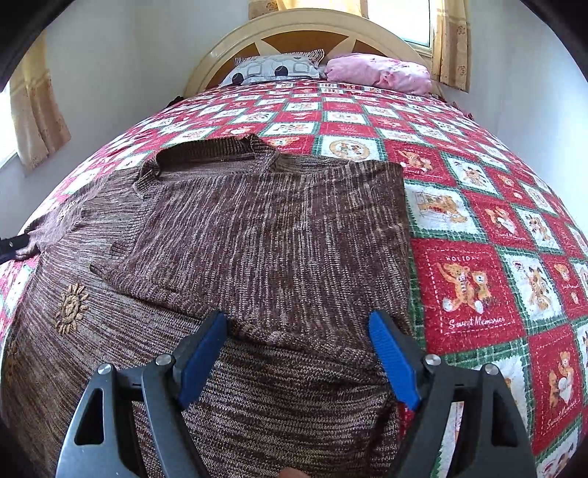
the depth at the spot at pixel (327, 141) in m? -> 0.274
The spot at pixel (300, 177) is how far from the camera in m? -> 0.199
Give the depth of the spot at pixel (397, 200) relative to the camera. In m, please. -> 0.161
How much more distant than the spot at pixel (332, 332) is the spot at pixel (246, 89) in m? -> 0.700
How far apart are the spot at pixel (293, 133) and the spot at pixel (246, 89) in real space, point to point in m? -> 0.777
